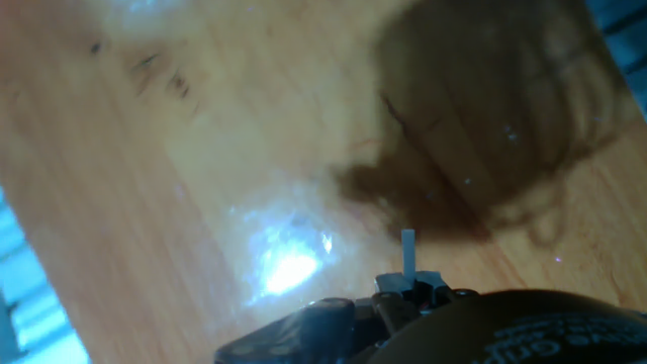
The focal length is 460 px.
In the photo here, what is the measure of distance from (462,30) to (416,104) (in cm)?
8.7

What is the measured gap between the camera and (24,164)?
46.0 centimetres

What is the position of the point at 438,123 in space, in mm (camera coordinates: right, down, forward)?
(109, -62, 463)

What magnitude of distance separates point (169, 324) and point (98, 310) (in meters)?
0.071

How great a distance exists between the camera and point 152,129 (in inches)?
18.16

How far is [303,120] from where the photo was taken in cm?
46.2

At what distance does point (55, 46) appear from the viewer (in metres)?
0.461

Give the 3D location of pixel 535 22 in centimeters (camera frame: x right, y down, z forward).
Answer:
(20.7, -16.3, 46.3)

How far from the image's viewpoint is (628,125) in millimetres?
464

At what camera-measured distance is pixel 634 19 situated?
0.463 m

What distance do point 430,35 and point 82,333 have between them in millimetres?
458

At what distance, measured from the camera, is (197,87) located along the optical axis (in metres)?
0.462

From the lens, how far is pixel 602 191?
46.3 cm

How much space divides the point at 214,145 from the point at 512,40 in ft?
1.041

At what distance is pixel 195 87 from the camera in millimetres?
462

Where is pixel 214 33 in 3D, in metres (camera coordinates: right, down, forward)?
(-0.116, -0.152, 0.462)

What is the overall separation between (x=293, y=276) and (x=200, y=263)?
0.094 meters

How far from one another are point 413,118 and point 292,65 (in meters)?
0.134
